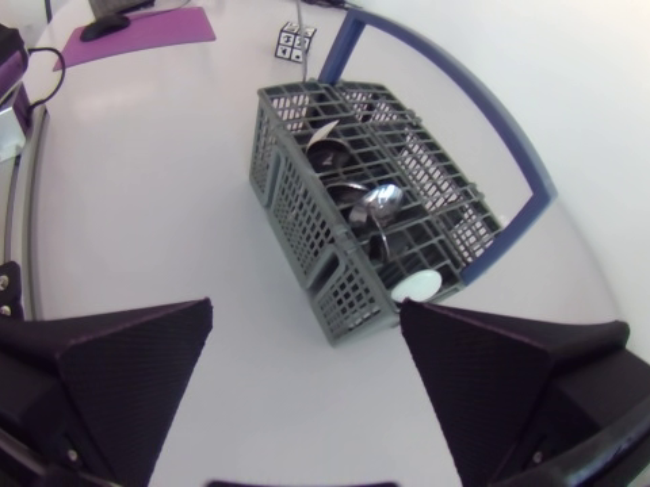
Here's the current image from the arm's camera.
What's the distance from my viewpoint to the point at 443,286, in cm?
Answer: 19.2 centimeters
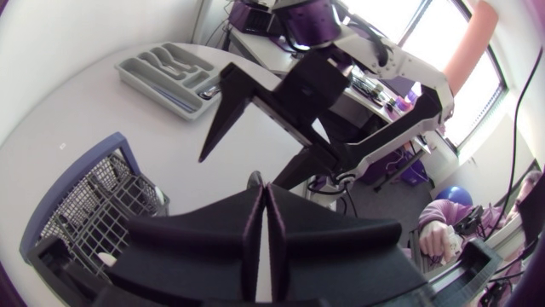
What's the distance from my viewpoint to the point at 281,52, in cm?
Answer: 121.1 centimeters
